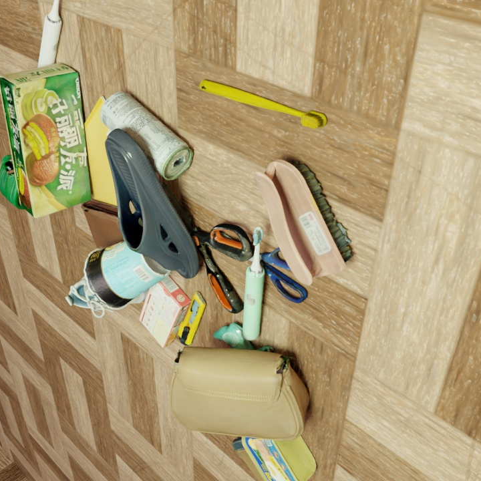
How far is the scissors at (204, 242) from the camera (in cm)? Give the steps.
Edges: (166, 185), (229, 311)
Real size parallel to the image plane: about 20.9 cm
Size in the image = sqrt((229 - 166)^2 + (311 - 185)^2) = 141 px
Focal length: about 610 px
Depth = focal length * real size / size in the image = 610 * 20.9 / 141 = 90.4 cm
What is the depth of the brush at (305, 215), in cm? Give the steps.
Edges: (269, 163), (324, 276)
Real size parallel to the image plane: about 14.4 cm
Size in the image = sqrt((324 - 269)^2 + (276 - 163)^2) = 126 px
Depth = focal length * real size / size in the image = 610 * 14.4 / 126 = 69.7 cm
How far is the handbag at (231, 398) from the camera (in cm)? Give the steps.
Edges: (170, 385), (309, 398)
Real size parallel to the image plane: about 20.7 cm
Size in the image = sqrt((309 - 170)^2 + (398 - 385)^2) = 140 px
Depth = focal length * real size / size in the image = 610 * 20.7 / 140 = 90.2 cm
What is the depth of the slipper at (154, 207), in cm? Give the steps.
Edges: (111, 131), (192, 278)
Real size parallel to the image plane: about 24.5 cm
Size in the image = sqrt((192 - 111)^2 + (278 - 131)^2) = 168 px
Depth = focal length * real size / size in the image = 610 * 24.5 / 168 = 89.0 cm
